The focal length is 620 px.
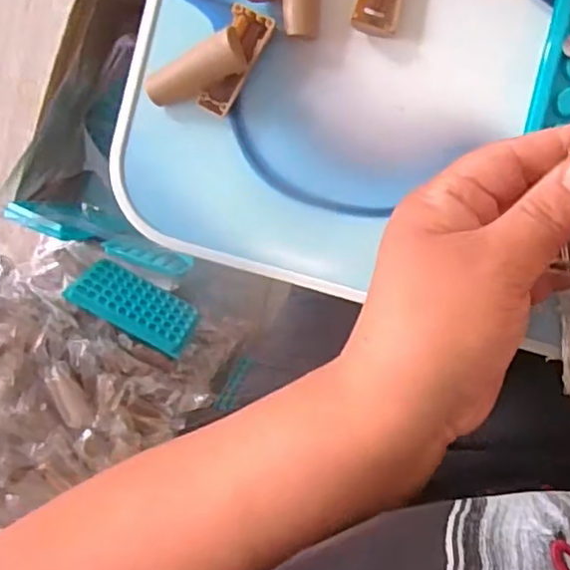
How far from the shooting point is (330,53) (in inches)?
11.01

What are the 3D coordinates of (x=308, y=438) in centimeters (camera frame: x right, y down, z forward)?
(0.8, 5.3, 21.9)

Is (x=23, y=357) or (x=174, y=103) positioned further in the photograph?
(x=23, y=357)

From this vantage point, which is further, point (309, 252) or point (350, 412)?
point (309, 252)

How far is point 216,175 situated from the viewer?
11.66 inches

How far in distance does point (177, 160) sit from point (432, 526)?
193 mm

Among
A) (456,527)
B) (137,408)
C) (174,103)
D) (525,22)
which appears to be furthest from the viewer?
(137,408)

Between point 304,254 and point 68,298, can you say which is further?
point 68,298

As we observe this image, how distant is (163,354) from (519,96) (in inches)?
18.48

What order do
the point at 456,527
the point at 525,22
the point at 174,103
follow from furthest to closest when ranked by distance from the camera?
the point at 174,103 > the point at 525,22 > the point at 456,527

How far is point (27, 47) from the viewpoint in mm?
866

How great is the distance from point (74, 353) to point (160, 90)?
39.0 cm

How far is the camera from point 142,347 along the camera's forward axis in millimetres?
668

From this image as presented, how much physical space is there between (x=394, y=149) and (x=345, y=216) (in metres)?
0.04

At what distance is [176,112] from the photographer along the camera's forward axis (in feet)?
0.96

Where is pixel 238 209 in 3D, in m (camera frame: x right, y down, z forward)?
(-0.022, -0.036, 0.298)

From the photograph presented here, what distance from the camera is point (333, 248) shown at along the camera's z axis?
29.1 centimetres

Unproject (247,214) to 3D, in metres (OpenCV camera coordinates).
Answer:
(-0.018, -0.034, 0.298)

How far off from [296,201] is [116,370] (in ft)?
1.26

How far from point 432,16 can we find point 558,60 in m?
0.06

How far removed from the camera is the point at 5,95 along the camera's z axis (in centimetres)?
86.7

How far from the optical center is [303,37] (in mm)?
276

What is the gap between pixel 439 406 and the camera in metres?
0.21
